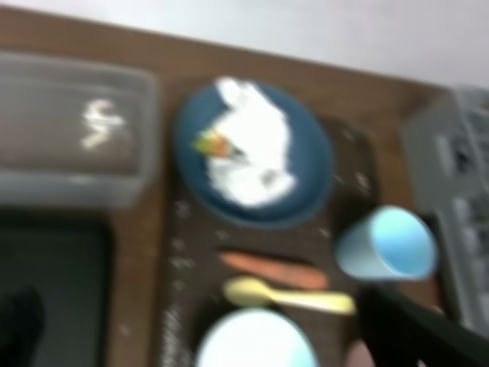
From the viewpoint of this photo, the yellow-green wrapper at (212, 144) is 0.416 m away.
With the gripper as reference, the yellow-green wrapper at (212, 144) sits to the right.
